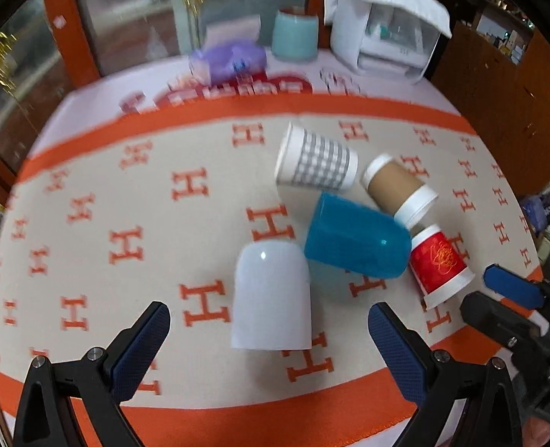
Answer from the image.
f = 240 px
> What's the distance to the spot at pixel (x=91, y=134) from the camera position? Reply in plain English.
The image puts the spot at pixel (x=91, y=134) at a depth of 324 mm.
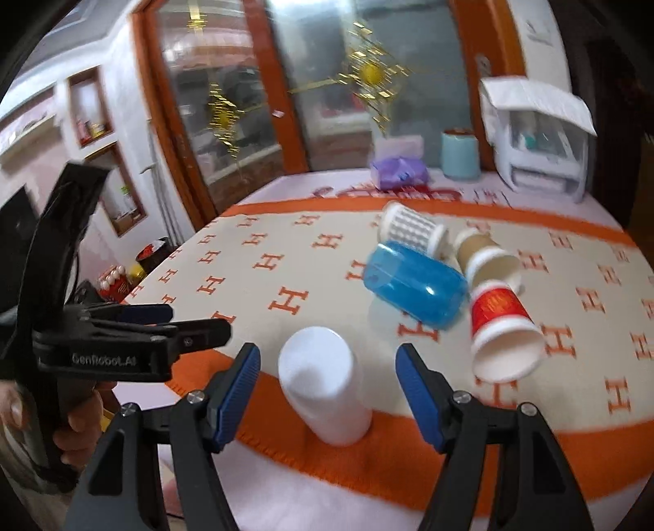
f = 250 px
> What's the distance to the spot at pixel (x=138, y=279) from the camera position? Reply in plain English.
The image puts the spot at pixel (x=138, y=279) at a depth of 1254 mm.
